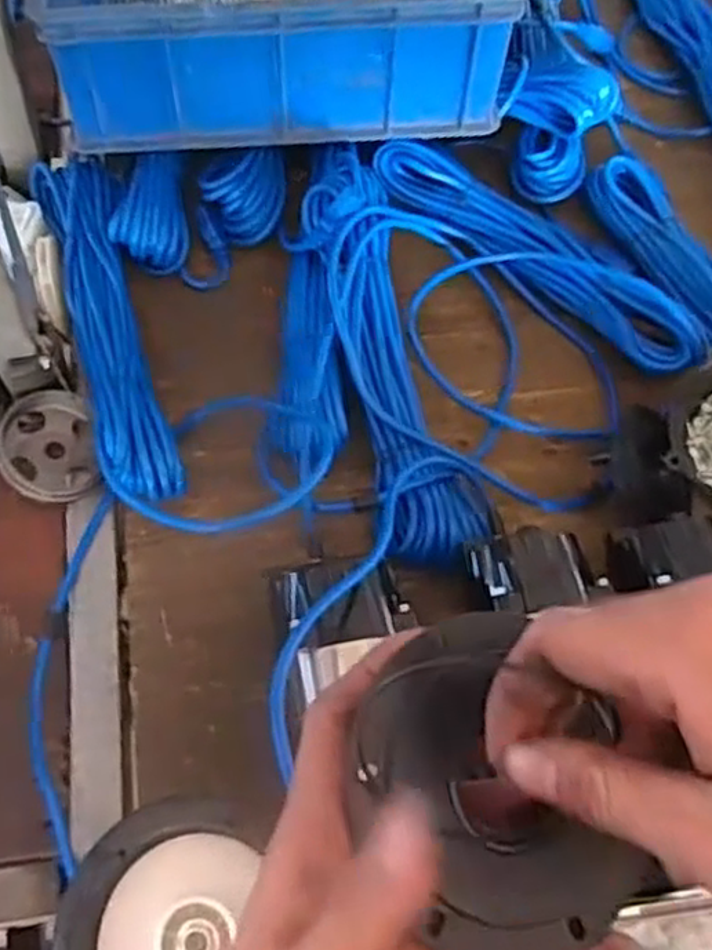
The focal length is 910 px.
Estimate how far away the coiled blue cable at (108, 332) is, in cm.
75.3
